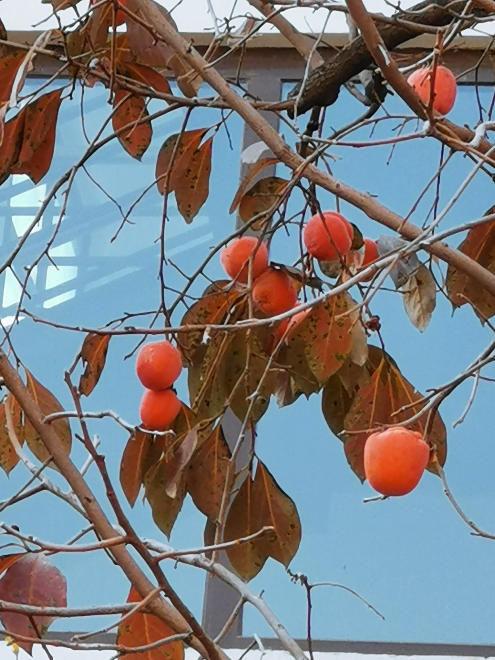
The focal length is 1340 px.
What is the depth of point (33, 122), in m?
1.406
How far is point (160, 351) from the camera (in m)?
1.391
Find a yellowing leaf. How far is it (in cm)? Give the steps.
Position in the image: (261, 515)
Opposite edges: (254, 576), (266, 468)
Apparent span = √((266 − 254)² + (576 − 468)²) = 109 px
Actual span ≈ 11.2 cm
Depth = focal length × actual span / apparent span = 1340 × 11.2 / 109 = 137.7 cm
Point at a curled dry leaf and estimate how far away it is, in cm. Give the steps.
Position in the image: (386, 412)
Opposite edges: (346, 414), (440, 417)
Apparent span = √((440 − 346)² + (417 − 414)²) = 94 px
Actual span ≈ 9.3 cm
Depth = focal length × actual span / apparent span = 1340 × 9.3 / 94 = 132.6 cm
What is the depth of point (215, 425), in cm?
139.5
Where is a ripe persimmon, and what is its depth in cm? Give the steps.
Position in the image: (395, 460)
Opposite edges: (381, 492), (408, 429)
Apparent span = √((408 − 381)² + (492 − 429)²) = 69 px
Actual span ≈ 6.2 cm
Depth = focal length × actual span / apparent span = 1340 × 6.2 / 69 = 120.4 cm
